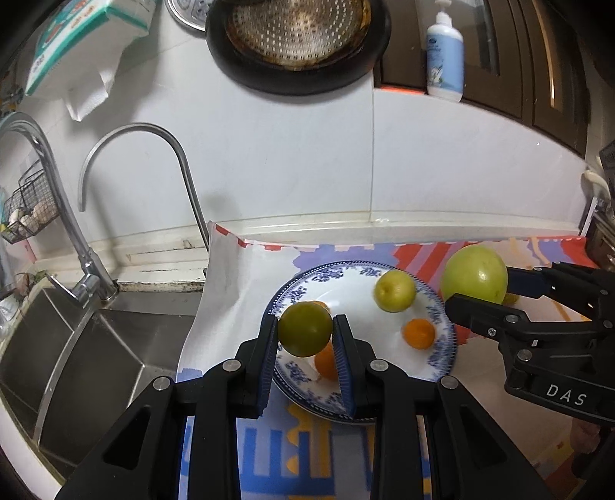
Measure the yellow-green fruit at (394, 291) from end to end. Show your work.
True size ≈ 4.9 cm
Opposite edges: (394, 269), (394, 312)
Size in pixels = 312 − 269 = 43 px
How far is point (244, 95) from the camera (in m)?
0.247
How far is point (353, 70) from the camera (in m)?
0.209
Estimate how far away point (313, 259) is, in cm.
35.1
